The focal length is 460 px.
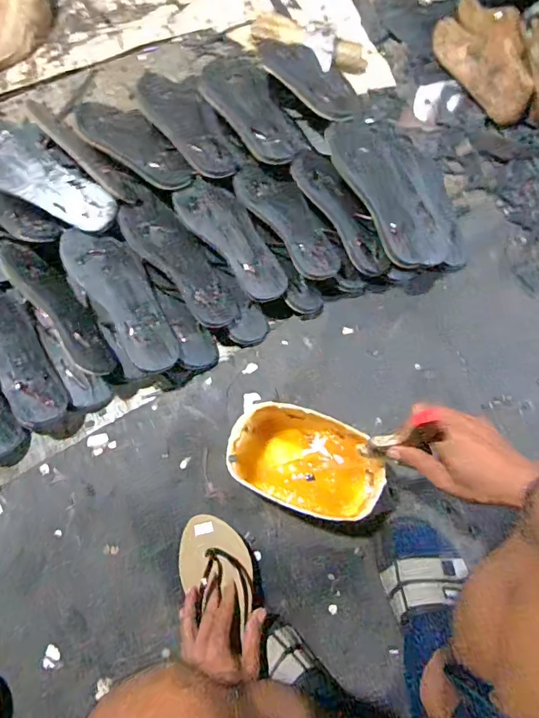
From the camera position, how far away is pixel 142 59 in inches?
35.08

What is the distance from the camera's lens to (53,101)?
0.867 m

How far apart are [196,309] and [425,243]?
38.1cm

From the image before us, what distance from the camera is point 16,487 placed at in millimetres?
661

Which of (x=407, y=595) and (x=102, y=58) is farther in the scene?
(x=102, y=58)

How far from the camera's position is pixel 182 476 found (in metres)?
0.672

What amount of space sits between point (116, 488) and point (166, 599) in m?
0.168

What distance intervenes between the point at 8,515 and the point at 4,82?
79.6cm

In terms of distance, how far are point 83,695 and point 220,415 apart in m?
0.394

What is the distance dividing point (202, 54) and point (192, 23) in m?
0.095

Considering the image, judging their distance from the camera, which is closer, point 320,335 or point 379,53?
point 320,335

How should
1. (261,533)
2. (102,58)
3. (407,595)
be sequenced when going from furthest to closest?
(102,58) > (261,533) > (407,595)

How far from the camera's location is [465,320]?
2.452ft

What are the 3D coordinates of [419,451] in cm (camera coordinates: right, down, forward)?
(15.3, 9.4, 46.9)

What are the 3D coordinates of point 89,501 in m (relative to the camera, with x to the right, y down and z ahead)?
(-0.258, 0.204, 0.661)

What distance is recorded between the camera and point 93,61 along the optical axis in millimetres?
895

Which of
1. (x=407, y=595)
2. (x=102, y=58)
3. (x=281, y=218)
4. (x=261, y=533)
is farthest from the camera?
(x=102, y=58)

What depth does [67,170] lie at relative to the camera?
26.80 inches

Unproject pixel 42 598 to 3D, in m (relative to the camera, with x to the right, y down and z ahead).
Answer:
(-0.304, 0.320, 0.615)

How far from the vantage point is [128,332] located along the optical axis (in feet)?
2.120

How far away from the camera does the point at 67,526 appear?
647mm

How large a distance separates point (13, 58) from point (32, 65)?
0.135 ft

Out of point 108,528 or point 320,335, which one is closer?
point 108,528
